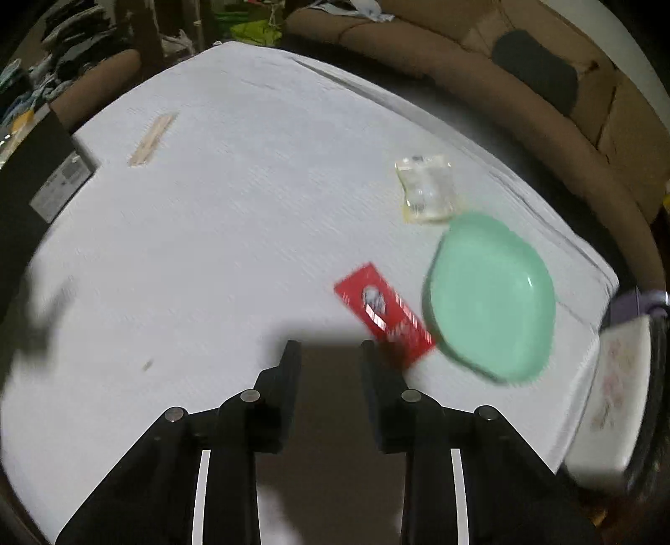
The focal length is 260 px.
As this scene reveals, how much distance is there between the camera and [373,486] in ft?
0.404

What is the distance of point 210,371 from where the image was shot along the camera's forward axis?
143mm

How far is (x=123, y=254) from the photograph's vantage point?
6.46 inches

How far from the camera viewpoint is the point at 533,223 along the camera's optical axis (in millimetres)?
212

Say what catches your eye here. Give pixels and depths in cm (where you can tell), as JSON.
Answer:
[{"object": "clear plastic packet", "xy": [425, 193]}, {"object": "red sachet", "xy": [383, 312], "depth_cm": 16.5}, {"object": "mint-green dish", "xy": [492, 296], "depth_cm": 17.6}, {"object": "white-covered tabletop", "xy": [235, 218], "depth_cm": 18.4}]

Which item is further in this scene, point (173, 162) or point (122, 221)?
point (173, 162)

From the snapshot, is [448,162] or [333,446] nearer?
[333,446]

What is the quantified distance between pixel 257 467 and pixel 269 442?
92 mm

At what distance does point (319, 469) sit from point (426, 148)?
298 millimetres

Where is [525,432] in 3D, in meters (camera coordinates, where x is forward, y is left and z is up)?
(0.138, -0.162, -0.126)

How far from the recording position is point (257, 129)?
0.746ft

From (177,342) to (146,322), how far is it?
0.031 m

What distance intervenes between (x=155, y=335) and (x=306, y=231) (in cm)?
13.2

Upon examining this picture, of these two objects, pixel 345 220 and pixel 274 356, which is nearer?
pixel 274 356

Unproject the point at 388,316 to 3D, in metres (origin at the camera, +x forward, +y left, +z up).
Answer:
(0.165, -0.039, -0.024)

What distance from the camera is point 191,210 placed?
0.184 m

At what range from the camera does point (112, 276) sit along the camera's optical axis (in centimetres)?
15.6

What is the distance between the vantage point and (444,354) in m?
0.160
